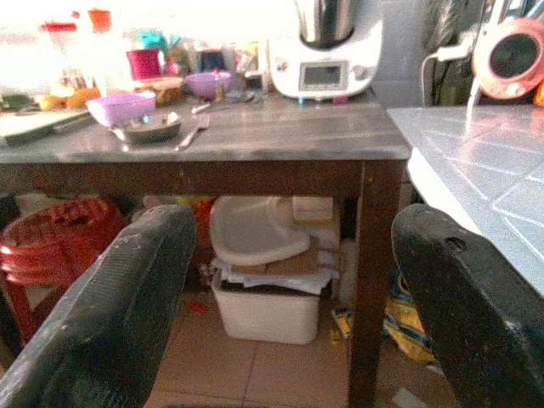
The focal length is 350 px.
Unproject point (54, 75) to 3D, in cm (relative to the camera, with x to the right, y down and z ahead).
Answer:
(-80.3, -46.8, 126.3)

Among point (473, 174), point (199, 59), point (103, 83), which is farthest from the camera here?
point (199, 59)

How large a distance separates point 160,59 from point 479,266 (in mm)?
1253

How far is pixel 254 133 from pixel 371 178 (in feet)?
0.770

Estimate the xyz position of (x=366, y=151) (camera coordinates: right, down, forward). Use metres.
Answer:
(0.144, -0.079, 0.537)

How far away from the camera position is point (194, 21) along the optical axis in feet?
3.768

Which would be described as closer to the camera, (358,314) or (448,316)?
(448,316)

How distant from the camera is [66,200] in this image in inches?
41.23

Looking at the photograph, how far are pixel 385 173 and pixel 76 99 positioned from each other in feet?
2.893

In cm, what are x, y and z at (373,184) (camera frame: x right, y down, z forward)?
(16.5, -3.1, 57.3)

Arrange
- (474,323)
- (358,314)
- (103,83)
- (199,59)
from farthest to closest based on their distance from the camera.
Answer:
(199,59), (103,83), (358,314), (474,323)

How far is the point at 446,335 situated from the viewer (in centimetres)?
7.4

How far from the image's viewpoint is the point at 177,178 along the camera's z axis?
2.079 ft

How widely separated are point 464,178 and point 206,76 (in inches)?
34.10

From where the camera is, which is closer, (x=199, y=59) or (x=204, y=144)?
(x=204, y=144)

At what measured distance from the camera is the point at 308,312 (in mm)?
1011

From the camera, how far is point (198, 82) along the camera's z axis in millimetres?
1028

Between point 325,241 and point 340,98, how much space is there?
45.8cm

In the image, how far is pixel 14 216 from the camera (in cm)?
102.6

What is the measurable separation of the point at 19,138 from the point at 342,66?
745 millimetres

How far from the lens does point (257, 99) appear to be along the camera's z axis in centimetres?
99.9

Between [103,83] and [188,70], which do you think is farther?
[188,70]

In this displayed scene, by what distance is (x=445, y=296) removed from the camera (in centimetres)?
7.4
